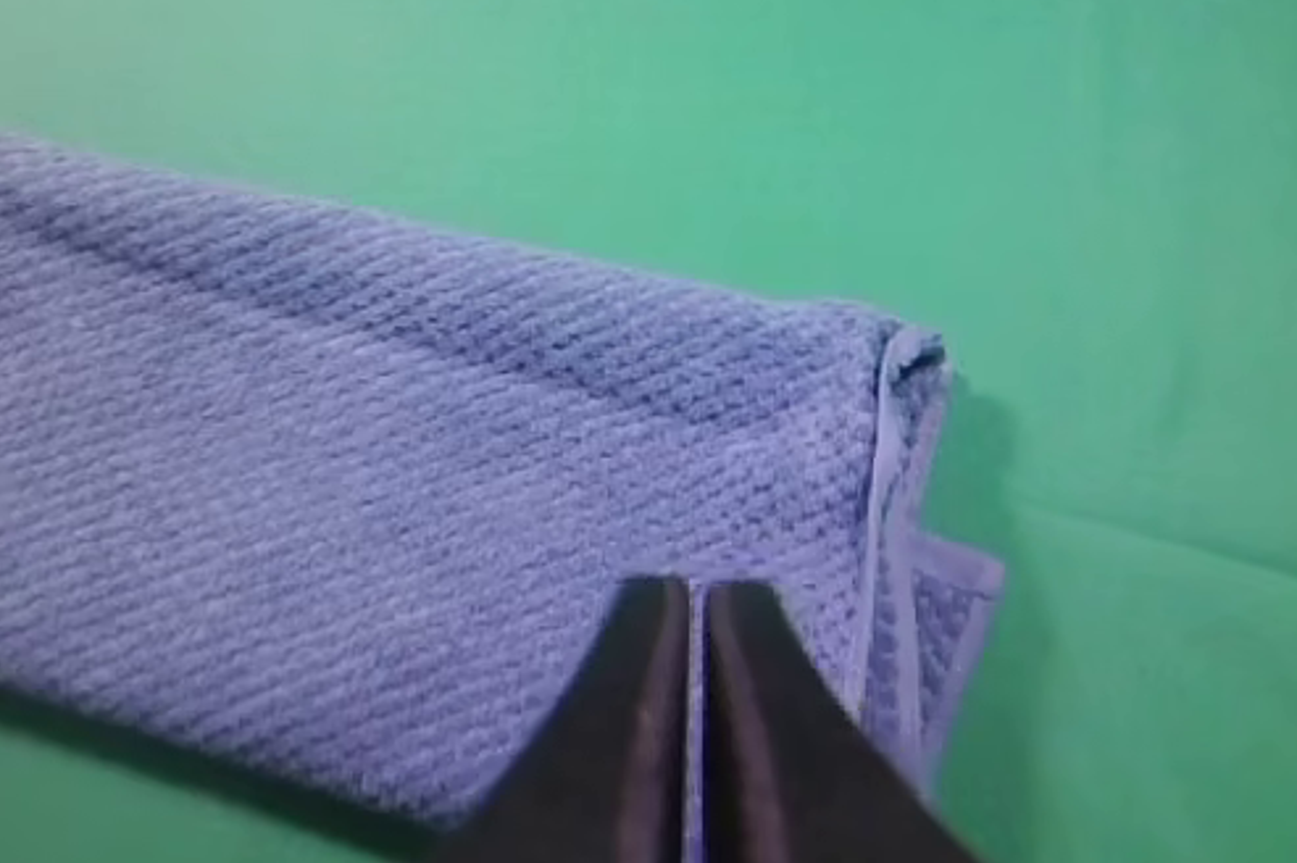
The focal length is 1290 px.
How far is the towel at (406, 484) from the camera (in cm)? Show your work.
Actual size ≈ 18.9 cm
Edge pixels: (345, 794), (456, 236)
Apparent size = sqrt((456 - 345)^2 + (794 - 236)^2) = 569 px
Depth = focal length * actual size / apparent size = 1290 * 18.9 / 569 = 42.8 cm
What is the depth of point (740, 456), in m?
0.428
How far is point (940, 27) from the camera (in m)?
0.516
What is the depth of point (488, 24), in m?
0.540
